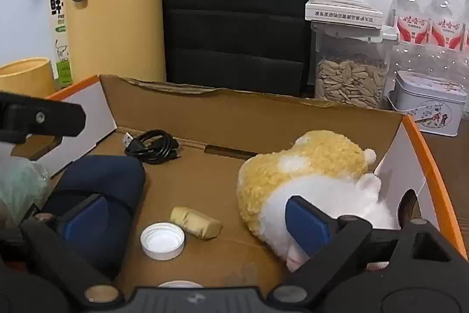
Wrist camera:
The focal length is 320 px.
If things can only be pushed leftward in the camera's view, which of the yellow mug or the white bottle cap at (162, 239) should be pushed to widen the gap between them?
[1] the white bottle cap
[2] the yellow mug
2

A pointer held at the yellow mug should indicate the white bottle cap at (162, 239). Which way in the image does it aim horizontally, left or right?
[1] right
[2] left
1

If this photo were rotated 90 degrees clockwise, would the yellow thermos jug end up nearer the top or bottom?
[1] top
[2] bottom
1

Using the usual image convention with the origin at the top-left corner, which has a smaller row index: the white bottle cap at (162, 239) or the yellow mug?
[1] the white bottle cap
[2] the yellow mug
2

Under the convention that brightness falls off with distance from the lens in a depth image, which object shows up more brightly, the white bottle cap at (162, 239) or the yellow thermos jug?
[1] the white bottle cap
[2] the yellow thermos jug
1

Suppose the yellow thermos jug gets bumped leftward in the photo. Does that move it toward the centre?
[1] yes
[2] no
2

